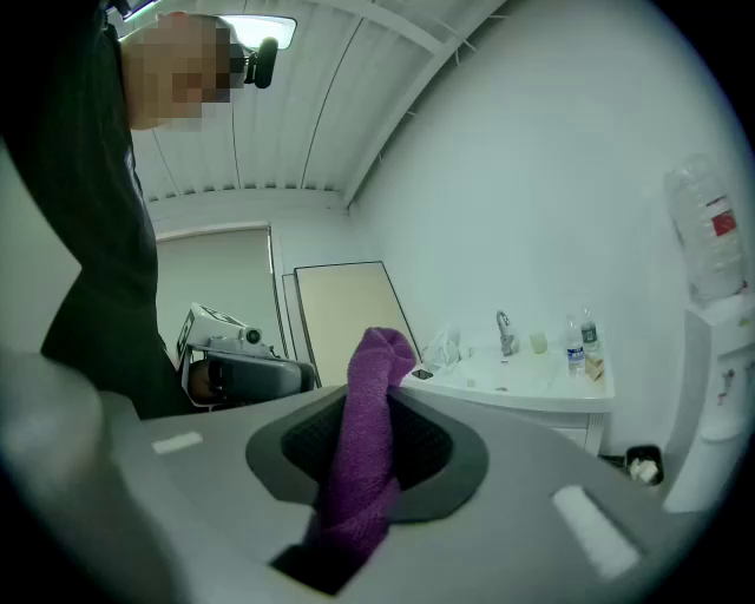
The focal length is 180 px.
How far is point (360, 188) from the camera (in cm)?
218.1
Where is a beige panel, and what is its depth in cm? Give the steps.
Location: (347, 317)
Edge pixels: (304, 329), (400, 306)
Size in the image = sqrt((400 - 304)**2 + (329 - 306)**2) = 99 px
Real size ~ 93.3 cm
Depth = focal length * real size / size in the image = 180 * 93.3 / 99 = 169.6 cm
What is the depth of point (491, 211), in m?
0.886
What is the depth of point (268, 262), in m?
1.874
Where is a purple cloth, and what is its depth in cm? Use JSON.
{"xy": [366, 454], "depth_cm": 6.7}
